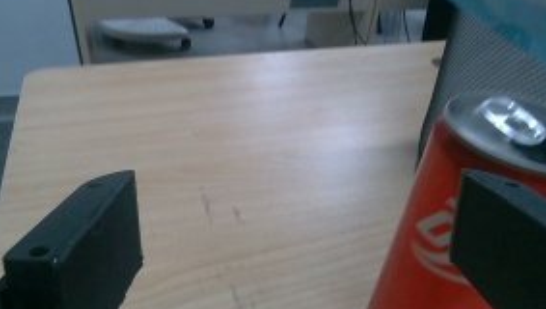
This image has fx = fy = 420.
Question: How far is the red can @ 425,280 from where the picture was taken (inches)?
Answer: 6.9

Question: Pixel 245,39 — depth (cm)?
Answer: 237.6

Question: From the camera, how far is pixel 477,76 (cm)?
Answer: 29.6

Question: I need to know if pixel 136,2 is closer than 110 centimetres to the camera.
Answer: no

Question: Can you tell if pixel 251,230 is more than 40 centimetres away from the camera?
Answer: no

